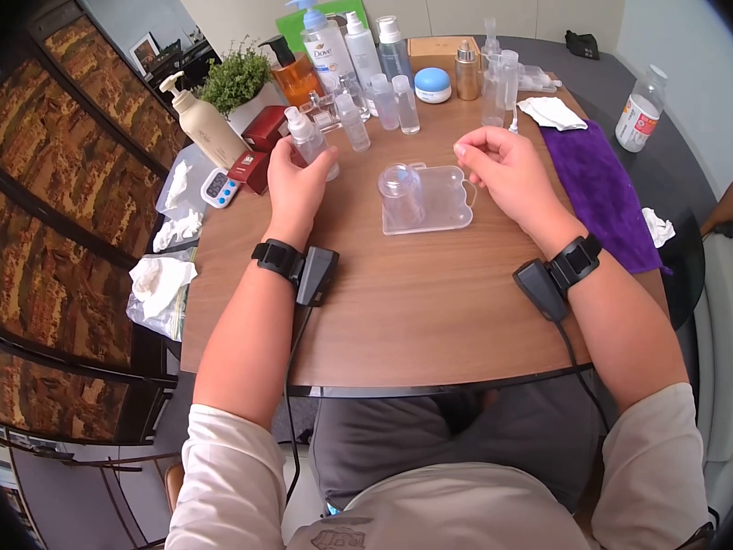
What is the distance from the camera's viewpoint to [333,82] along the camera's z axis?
411 millimetres

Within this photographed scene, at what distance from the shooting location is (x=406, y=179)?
0.291 m

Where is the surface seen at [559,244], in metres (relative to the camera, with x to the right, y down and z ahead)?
(0.190, -0.030, 0.232)

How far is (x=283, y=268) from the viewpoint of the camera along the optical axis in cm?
31.4

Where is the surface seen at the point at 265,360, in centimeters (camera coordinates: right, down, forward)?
(-11.0, 9.2, 28.4)

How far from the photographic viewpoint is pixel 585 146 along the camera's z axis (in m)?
0.319

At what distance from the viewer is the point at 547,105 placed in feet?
1.136

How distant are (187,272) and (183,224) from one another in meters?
0.139

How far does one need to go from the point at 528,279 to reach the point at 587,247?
7.3cm

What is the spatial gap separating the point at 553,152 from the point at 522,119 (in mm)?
95

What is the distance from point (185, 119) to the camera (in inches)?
13.28

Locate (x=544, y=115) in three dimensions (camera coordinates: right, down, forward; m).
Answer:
(0.285, -0.259, 0.336)

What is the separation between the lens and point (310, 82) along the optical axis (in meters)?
0.407

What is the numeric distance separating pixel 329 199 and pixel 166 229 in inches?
15.92

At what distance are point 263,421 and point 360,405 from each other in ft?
0.655

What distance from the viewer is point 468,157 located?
0.266 meters

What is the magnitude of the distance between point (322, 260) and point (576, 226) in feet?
0.911

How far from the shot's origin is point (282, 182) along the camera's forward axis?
1.058 feet
